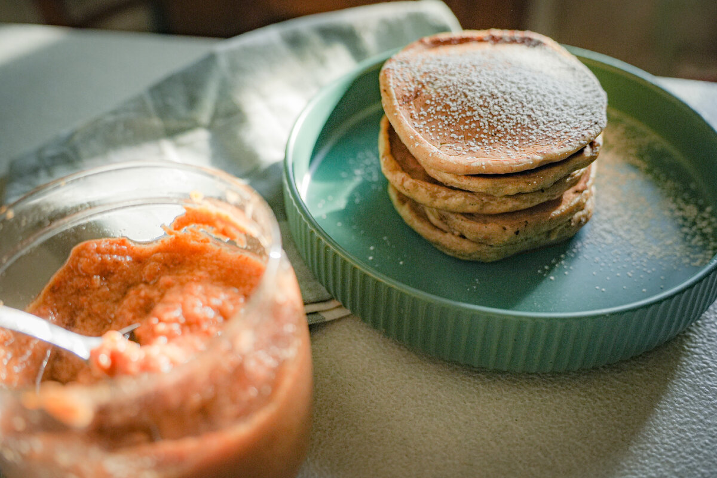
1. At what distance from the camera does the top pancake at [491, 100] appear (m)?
0.385 m
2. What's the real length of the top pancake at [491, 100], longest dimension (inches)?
3.9 in
